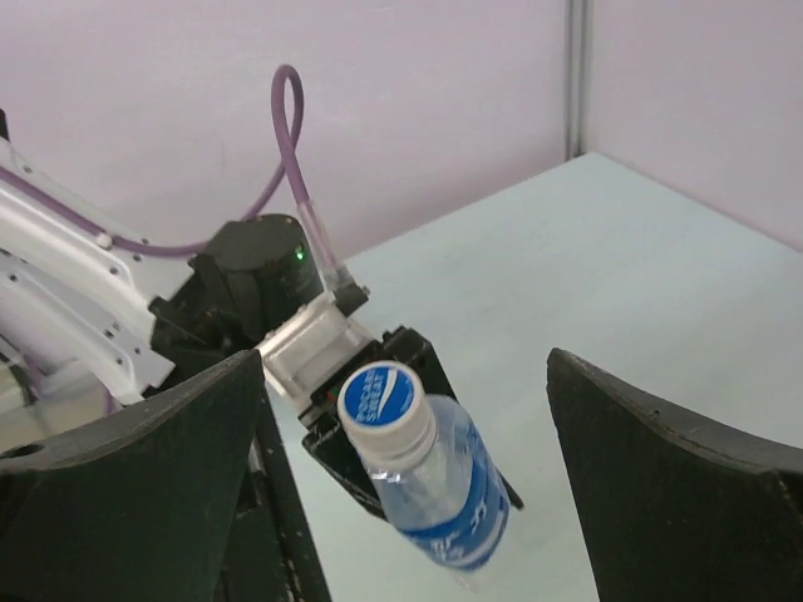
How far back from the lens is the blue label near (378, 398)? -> 16 centimeters
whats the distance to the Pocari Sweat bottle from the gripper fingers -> 4 centimeters
